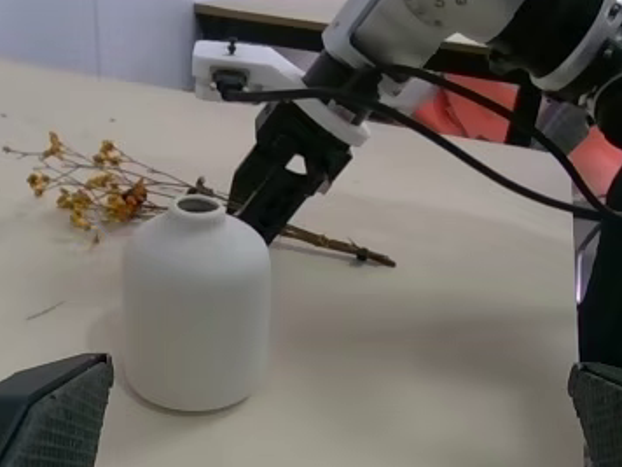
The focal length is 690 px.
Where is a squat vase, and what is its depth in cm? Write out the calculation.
Position in the image: (193, 305)
Opposite edges: (195, 195), (195, 411)
Size in pixels = 411 - 195 = 216 px
Physical size: about 10.2 cm
Depth = focal length * physical size / size in pixels = 690 * 10.2 / 216 = 32.6 cm
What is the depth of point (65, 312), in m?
0.40
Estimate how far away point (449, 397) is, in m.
0.36
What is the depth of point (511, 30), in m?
0.36
